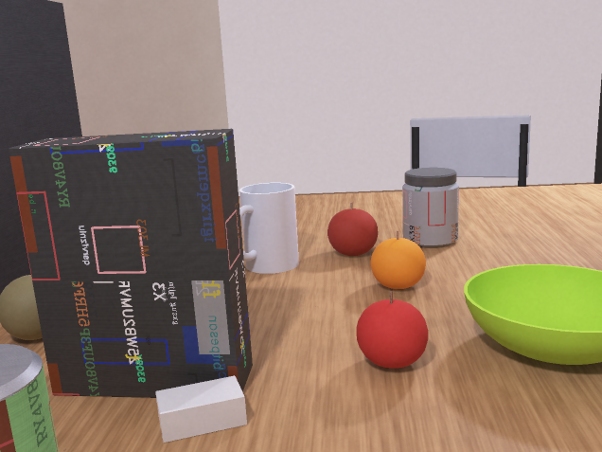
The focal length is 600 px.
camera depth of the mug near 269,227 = 0.755 metres
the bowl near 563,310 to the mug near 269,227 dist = 0.343 metres
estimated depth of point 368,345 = 0.504 metres
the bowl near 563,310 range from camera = 0.591 metres
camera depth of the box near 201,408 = 0.432 metres
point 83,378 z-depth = 0.491 metres
